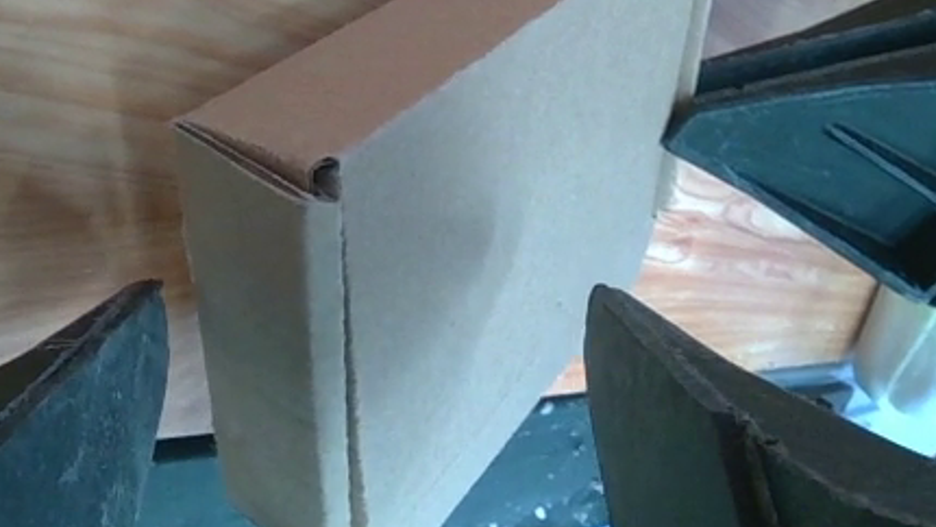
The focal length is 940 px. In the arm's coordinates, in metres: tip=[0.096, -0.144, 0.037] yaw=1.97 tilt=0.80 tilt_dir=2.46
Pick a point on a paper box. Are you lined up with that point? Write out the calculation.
Paper box: pixel (421, 175)
Spot straight below the gripper: (373, 300)
Error right in the image: about 0.001 m
Error up in the image: about 0.026 m
Image right, in the arm's axes = (cos(yaw), sin(yaw)) = (cos(1.97), sin(1.97)) = (-0.389, 0.921)
Image up, in the arm's axes = (-sin(yaw), cos(yaw)) = (-0.921, -0.389)
Move = error right * image right + error up * image up = 0.001 * (-0.389, 0.921) + 0.026 * (-0.921, -0.389) = (-0.024, -0.009) m
New position = tip + move = (0.096, -0.144) + (-0.024, -0.009) = (0.072, -0.153) m
Distance to move = sqrt((-0.024)^2 + (-0.009)^2) = 0.026 m
Lined up (within 0.02 m)? 0.026 >= 0.02, so no
